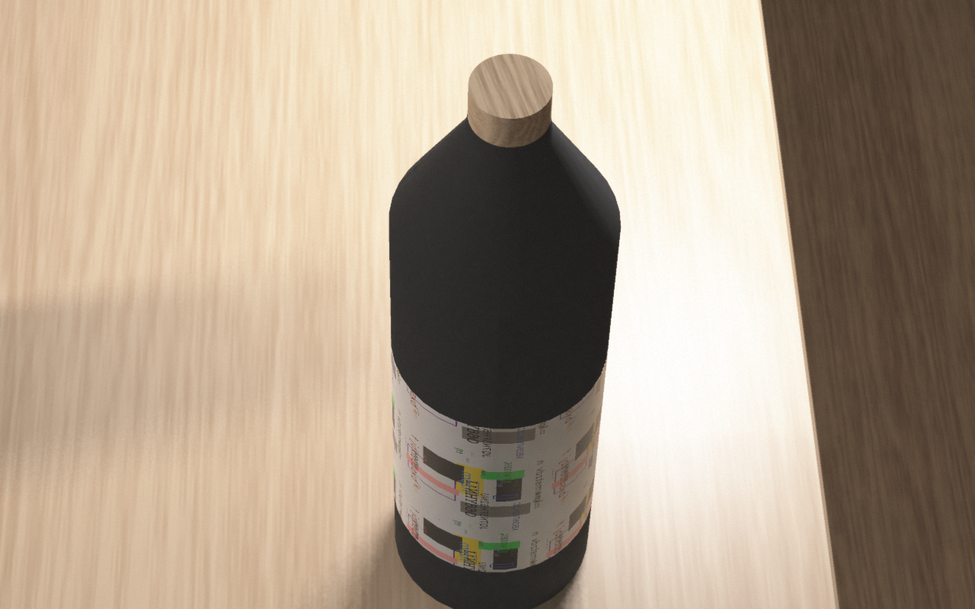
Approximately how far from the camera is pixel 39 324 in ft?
3.888

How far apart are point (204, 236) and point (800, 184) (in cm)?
117.9

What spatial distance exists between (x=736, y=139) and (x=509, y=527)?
30.9 centimetres

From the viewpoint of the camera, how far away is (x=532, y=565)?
106.9 cm

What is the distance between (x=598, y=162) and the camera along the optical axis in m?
1.249

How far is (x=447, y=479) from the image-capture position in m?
1.013

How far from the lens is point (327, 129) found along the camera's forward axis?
1258 mm

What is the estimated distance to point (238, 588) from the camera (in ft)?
3.623

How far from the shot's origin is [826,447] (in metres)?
2.145

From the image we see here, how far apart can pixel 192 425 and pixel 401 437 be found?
164 mm

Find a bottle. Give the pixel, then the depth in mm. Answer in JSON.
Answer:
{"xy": [499, 346], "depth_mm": 926}

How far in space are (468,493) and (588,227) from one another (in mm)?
156

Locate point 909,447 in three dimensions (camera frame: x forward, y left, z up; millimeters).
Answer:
(2146, -366, -125)

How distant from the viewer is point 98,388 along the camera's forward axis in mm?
1164

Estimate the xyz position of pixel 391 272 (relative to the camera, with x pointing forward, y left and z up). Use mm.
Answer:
(947, 37, 12)

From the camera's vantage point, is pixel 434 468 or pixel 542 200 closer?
pixel 542 200

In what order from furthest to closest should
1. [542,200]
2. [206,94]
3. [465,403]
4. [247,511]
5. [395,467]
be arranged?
[206,94] → [247,511] → [395,467] → [465,403] → [542,200]

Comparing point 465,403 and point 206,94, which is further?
point 206,94
